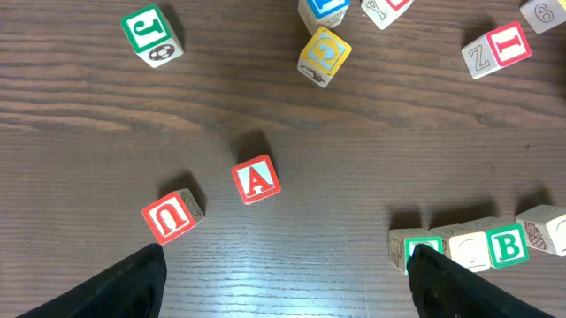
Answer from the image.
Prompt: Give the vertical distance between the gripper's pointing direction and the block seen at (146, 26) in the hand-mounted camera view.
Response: up 2.7 in

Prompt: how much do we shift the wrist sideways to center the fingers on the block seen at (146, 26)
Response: left 4.1 in

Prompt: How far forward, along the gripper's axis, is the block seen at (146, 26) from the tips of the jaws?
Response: roughly 6.4 in

